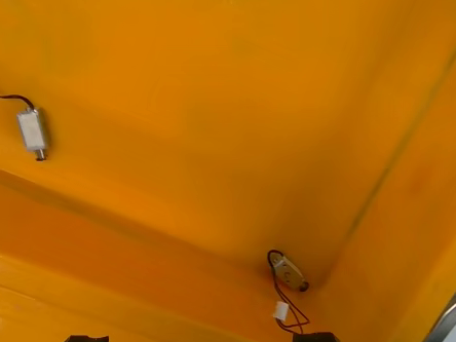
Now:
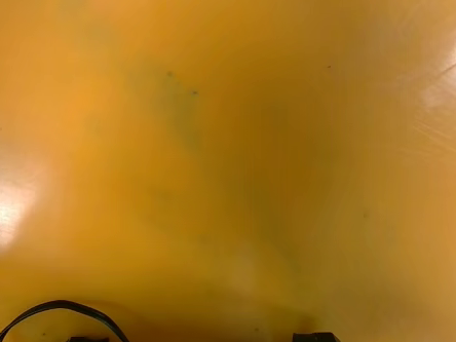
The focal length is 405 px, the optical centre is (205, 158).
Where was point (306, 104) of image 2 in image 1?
out of view
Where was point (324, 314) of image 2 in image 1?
[62, 65]
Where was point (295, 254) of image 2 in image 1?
[39, 28]
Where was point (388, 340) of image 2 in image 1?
[100, 83]
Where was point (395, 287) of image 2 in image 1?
[92, 47]
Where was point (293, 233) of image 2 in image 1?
[36, 17]
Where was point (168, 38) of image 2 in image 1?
out of view
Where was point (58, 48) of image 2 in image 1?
out of view
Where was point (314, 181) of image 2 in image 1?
out of view
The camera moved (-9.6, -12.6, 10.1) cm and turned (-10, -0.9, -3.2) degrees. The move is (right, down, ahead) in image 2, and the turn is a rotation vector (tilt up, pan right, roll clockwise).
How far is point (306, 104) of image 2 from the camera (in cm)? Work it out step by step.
Same point in image 1: out of view, so can't triangulate
Depth by eye: about 7.4 cm
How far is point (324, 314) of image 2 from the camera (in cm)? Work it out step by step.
Same point in image 1: (62, 65)
Lens distortion: small
Without the rotation = (62, 65) rotated by (10, 0.9, 3.2) degrees = (69, -21)
Shift in y = -21 - 314 = -335 px
Pixels from centre = -21 - 158 = -179 px
Depth = (focal length * move down - pixels from centre * move ahead) / shift = (405 * (-12.6) - (-179) * 10.1) / (-335) = (-5103 - (-1807.9)) / (-335) = -3295.1 / (-335) = 9.8 cm
